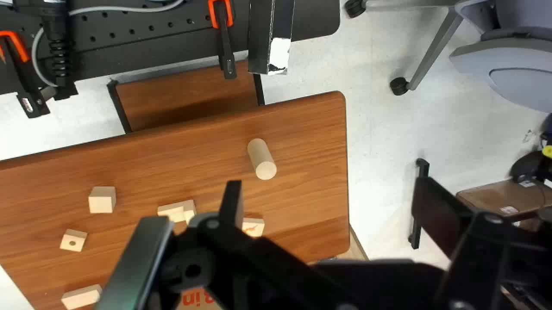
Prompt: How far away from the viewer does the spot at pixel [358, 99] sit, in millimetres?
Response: 1349 millimetres.

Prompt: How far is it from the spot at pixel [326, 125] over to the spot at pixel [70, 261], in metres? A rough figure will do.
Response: About 0.48 metres.

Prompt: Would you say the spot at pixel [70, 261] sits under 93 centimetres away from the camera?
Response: Yes.

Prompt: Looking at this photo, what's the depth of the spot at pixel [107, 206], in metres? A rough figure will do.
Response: Roughly 0.46 metres.

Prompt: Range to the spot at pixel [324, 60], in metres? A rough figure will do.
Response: I'd say 1.24 metres.

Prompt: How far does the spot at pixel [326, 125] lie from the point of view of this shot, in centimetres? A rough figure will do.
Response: Its depth is about 51 centimetres.

